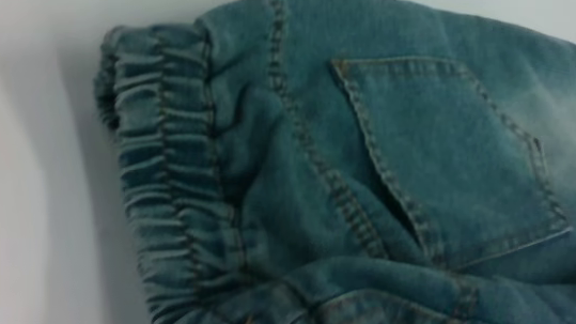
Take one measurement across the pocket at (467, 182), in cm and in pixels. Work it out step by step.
True size ~ 11.5 cm
Endpoints: (418, 58), (497, 255)
Size in the image = sqrt((497 - 418)**2 + (255 - 58)**2) = 212 px
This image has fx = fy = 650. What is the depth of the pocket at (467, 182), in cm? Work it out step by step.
Depth = focal length * true size / size in the image = 650 * 11.5 / 212 = 35.3 cm
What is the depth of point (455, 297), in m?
0.241
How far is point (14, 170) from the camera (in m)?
0.219
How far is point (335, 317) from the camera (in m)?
0.223
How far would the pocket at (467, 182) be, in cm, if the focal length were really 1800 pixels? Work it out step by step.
Depth = focal length * true size / size in the image = 1800 * 11.5 / 212 = 97.6 cm
